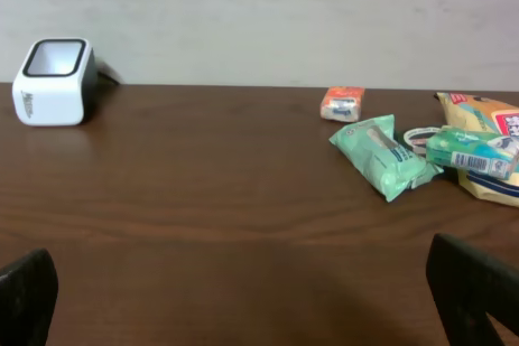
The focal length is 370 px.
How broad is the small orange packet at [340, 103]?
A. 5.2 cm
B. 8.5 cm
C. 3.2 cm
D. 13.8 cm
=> A. 5.2 cm
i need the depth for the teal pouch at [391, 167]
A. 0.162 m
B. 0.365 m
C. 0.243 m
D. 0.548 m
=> B. 0.365 m
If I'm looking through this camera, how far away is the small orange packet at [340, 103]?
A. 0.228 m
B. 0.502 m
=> B. 0.502 m
